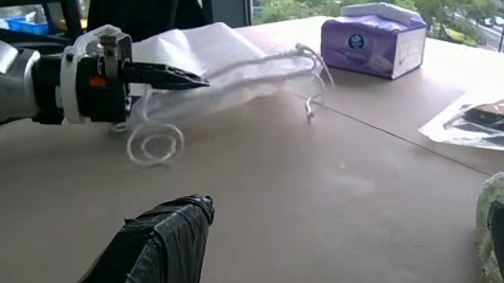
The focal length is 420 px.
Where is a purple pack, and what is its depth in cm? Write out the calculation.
Pixel: (376, 39)
Endpoints: (322, 27), (423, 48)
Size in pixels = √((423 - 322)² + (48 - 27)²) = 103 px
Real size ≈ 14.3 cm
Distance from the camera = focal length · real size / size in pixels = 420 · 14.3 / 103 = 58.3 cm
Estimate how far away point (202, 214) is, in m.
0.10
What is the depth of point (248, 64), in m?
0.44
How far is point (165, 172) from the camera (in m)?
0.33
